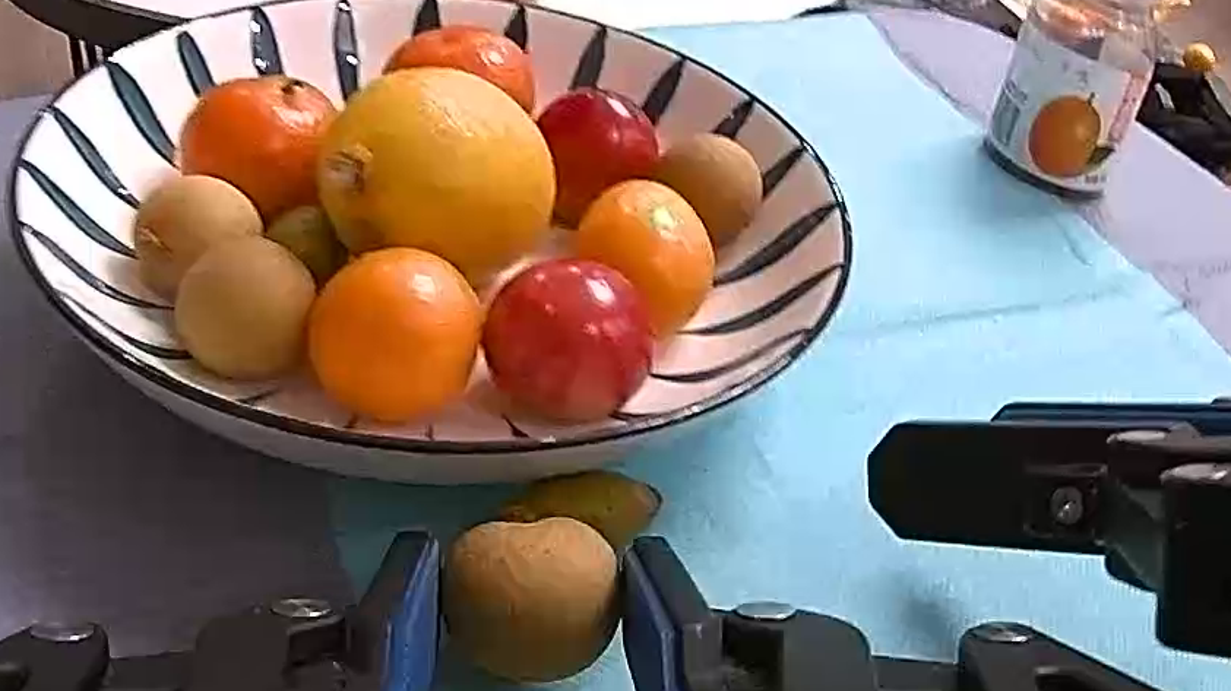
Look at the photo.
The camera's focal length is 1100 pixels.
In the depth comparison of the striped bowl and the blue cloth, the closer one is the striped bowl.
In the depth comparison of the small brown fruit and the lemon, the closer one is the small brown fruit.
The real width of the lemon is roughly 5 centimeters.
